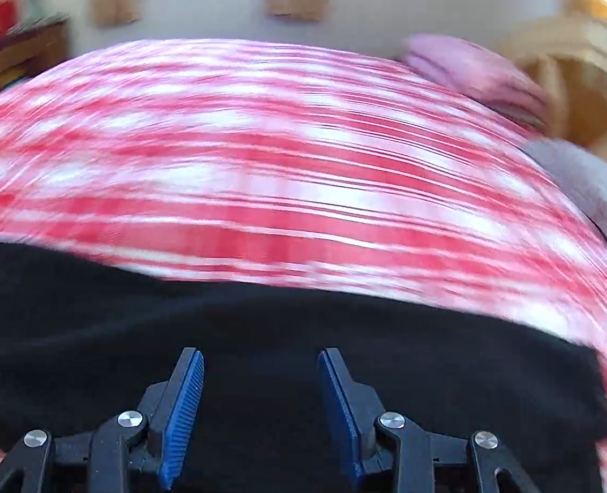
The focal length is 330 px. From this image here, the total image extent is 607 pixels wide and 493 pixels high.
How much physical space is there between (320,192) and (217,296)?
166mm

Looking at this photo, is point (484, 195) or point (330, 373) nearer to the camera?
point (330, 373)

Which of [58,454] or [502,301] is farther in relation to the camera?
[502,301]

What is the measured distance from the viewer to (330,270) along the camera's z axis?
23.0 cm

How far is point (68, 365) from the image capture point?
14.9 centimetres

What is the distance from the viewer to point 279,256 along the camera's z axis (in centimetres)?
23.9

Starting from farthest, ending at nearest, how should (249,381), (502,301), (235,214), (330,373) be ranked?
1. (235,214)
2. (502,301)
3. (249,381)
4. (330,373)

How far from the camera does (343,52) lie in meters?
1.139

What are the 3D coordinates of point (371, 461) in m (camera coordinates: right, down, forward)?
(0.017, 0.048, 0.063)

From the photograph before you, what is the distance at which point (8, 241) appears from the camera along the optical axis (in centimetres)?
21.5

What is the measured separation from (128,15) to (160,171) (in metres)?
2.241

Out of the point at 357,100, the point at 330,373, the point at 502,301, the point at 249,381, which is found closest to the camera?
the point at 330,373

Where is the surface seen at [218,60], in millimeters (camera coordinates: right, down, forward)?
(-210, -506, 769)

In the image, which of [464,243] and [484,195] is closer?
[464,243]

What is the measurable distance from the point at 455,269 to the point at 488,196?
22.6 centimetres

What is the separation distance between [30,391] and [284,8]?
212.9 centimetres

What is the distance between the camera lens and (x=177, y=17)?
173.0 centimetres

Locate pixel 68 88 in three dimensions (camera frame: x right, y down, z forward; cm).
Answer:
(-52.1, -38.3, 55.5)

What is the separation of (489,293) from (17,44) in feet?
8.500

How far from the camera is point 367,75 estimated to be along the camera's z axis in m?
0.848

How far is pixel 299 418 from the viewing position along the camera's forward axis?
14.9 cm

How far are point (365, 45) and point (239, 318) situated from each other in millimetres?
2189

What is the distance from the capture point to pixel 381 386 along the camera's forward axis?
0.528ft
